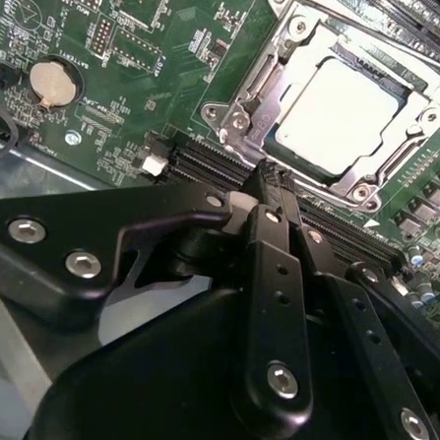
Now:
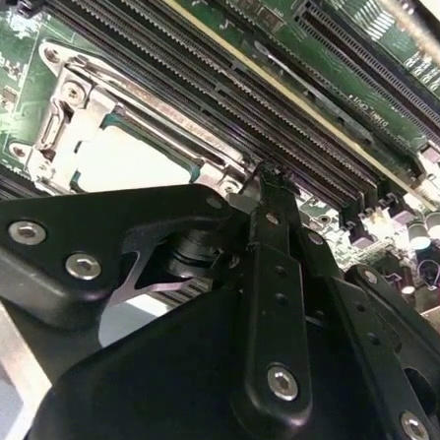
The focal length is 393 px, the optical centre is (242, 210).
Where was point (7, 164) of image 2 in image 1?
[190, 133]
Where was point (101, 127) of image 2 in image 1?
[318, 64]
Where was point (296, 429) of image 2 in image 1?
on the gripper
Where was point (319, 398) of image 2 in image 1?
on the gripper
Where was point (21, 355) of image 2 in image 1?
on the gripper
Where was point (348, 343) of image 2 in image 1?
on the gripper
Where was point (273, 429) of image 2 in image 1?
on the gripper
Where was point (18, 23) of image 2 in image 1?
out of view
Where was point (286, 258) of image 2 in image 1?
on the gripper
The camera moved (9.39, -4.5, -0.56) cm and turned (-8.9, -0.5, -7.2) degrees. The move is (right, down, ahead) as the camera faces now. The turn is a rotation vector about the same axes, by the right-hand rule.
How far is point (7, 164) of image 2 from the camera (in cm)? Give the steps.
Match in image 1: (190, 133)
Lens distortion: small
Corrected for the turn = (190, 133) rotated by (8.9, 0.5, 7.2) degrees = (206, 61)
Shift in x = 206 - 7 = 199 px
Pixels from centre = 206 - 242 = -36 px
Depth = (focal length × move right - pixels from centre × move ahead) / shift = (393 × 9.39 - (-36) × (-0.56)) / 199 = (3690.27 - 20.16) / 199 = 3670.11 / 199 = 18.4 cm
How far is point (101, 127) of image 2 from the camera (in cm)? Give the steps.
Match in image 1: (318, 64)
Lens distortion: small
Corrected for the turn = (318, 64) rotated by (8.9, 0.5, 7.2) degrees = (350, 2)
Shift in x = 350 - 101 = 249 px
Pixels from centre = 350 - 242 = 108 px
Depth = (focal length × move right - pixels from centre × move ahead) / shift = (393 × 9.39 - 108 × (-0.56)) / 249 = (3690.27 - (-60.48)) / 249 = 3750.75 / 249 = 15.1 cm
